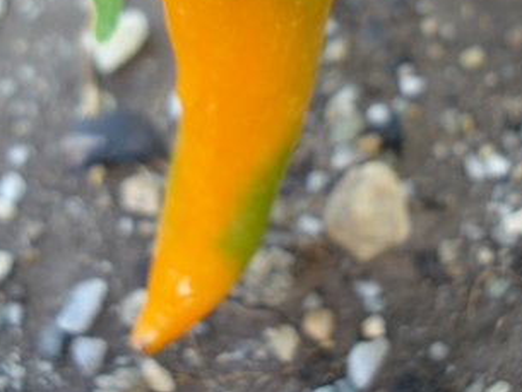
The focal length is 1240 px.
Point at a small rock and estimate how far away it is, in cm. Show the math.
Location: (368, 211)
Edge pixels: (360, 259), (377, 163)
Span in the image = √((377 − 360)² + (259 − 163)²) = 97 px
True span ≈ 2.2 cm
Distance = focal length × true span / span in the image = 1240 × 2.2 / 97 = 28.1 cm
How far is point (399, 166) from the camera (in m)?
0.287
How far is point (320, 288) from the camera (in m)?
0.275
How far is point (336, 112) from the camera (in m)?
0.296
